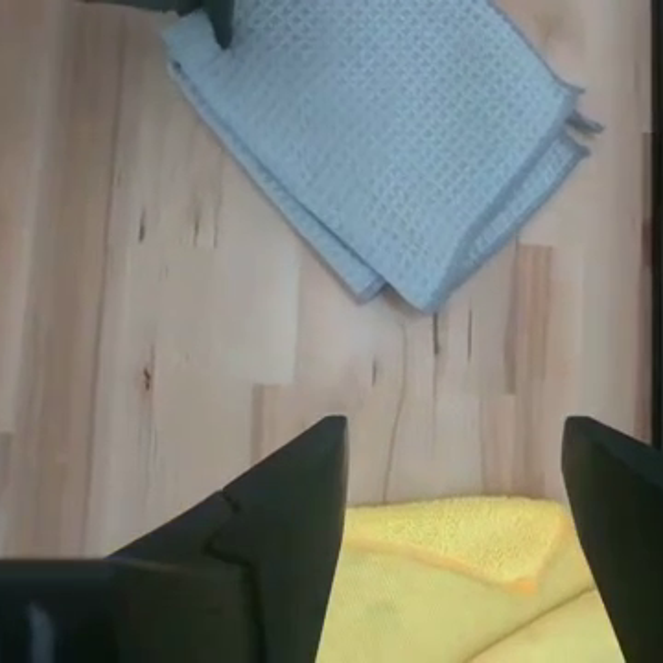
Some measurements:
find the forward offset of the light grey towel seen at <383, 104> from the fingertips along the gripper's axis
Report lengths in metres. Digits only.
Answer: 0.275
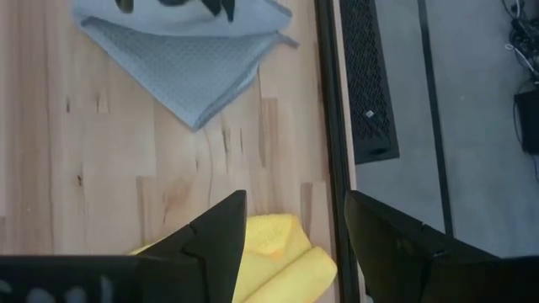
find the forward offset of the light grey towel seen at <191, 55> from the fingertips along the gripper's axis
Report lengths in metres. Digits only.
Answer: 0.253
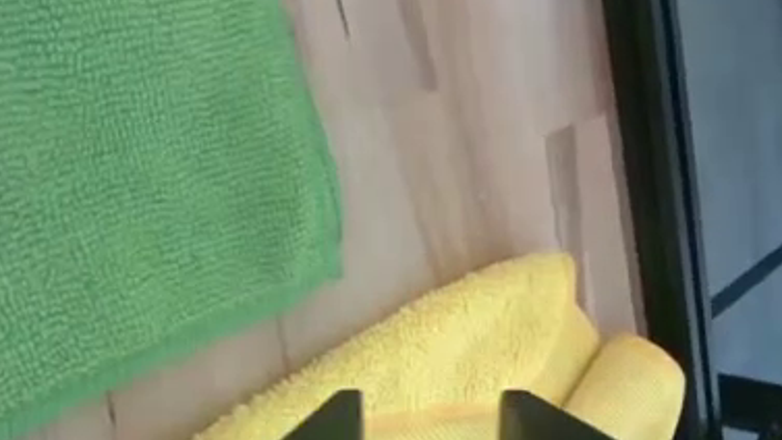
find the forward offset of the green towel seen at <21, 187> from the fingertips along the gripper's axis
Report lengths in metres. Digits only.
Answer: 0.043
